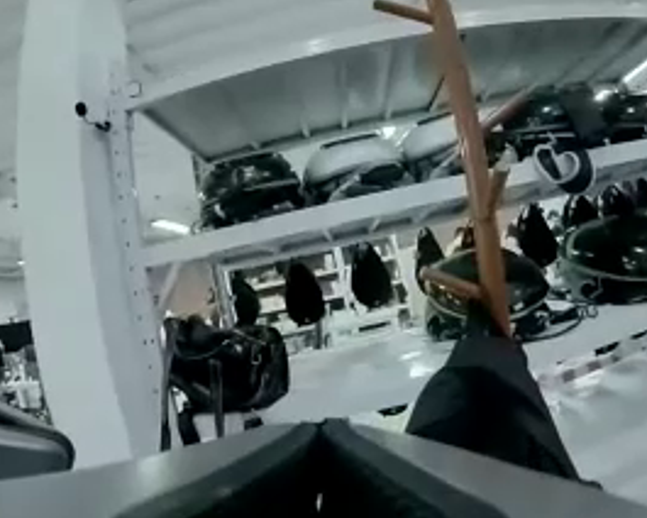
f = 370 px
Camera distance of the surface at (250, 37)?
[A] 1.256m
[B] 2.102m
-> B
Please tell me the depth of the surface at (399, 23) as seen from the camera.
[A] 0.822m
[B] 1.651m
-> A
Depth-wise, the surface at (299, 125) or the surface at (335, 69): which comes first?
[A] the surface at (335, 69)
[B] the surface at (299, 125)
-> A
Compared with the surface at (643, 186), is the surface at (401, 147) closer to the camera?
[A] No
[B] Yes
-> B
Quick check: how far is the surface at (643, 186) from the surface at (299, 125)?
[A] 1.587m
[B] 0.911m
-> A
